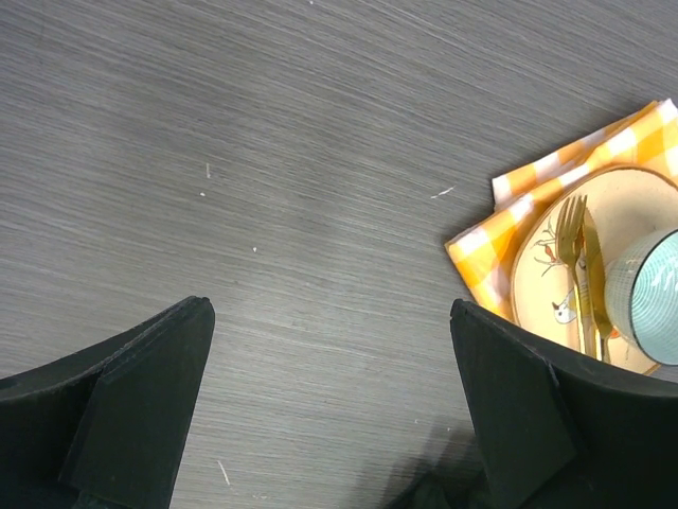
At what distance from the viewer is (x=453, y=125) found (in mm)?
339

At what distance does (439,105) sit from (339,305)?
7.12 inches

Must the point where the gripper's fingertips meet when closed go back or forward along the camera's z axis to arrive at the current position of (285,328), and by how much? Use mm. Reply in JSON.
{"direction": "forward", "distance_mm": 185}

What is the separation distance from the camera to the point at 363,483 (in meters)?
0.370

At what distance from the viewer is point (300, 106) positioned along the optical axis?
0.312 meters

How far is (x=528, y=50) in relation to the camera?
344mm

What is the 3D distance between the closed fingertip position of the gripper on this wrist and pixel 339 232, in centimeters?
18.7

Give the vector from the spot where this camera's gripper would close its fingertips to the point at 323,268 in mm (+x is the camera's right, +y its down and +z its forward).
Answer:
(-10, -9, 184)

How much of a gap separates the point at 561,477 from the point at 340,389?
0.939ft

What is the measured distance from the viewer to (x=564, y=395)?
77 millimetres

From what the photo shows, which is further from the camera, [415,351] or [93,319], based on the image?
[415,351]

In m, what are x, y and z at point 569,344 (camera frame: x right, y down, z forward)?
(0.201, 0.076, 0.362)

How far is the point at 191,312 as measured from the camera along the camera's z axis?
0.419ft

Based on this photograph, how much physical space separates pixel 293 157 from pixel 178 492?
0.933 ft

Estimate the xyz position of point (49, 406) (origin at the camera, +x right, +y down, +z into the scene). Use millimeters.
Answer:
(-46, 24, 65)

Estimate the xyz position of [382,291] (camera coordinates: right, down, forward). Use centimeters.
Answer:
(3.6, 2.8, 34.7)

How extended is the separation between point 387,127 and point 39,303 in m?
0.287

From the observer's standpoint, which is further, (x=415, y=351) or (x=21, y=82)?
(x=415, y=351)

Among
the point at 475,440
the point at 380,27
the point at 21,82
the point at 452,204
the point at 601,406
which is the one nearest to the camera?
the point at 601,406

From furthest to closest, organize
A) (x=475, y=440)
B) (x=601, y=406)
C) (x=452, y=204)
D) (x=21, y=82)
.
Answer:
(x=475, y=440), (x=452, y=204), (x=21, y=82), (x=601, y=406)

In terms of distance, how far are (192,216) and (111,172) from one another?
0.062 m

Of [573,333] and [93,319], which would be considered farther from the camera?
[573,333]

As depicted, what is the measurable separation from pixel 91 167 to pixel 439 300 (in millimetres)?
287

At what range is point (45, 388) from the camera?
0.068 meters

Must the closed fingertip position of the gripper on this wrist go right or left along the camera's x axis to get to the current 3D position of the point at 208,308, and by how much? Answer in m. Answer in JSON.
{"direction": "left", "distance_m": 0.043}

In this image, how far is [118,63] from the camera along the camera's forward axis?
282 millimetres

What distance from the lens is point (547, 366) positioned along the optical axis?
0.277 feet
